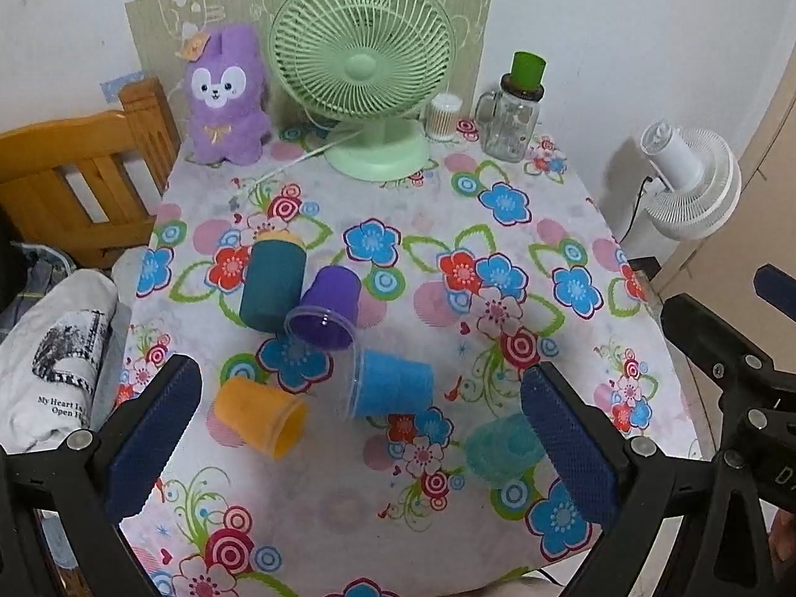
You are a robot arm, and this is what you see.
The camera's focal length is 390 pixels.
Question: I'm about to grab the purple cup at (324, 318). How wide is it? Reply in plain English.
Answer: The width of the purple cup at (324, 318) is 2.4 inches.

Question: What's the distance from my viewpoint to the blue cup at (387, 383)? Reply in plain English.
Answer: Looking through the camera, the blue cup at (387, 383) is about 13.3 inches away.

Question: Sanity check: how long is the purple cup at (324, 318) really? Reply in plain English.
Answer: The physical length of the purple cup at (324, 318) comes to roughly 3.7 inches.

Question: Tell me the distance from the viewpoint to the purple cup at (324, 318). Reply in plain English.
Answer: From the viewpoint of this photo, the purple cup at (324, 318) is 15.8 inches away.

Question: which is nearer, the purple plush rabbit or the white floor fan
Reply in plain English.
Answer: From the camera's viewpoint, the closer of the purple plush rabbit and the white floor fan is the purple plush rabbit.

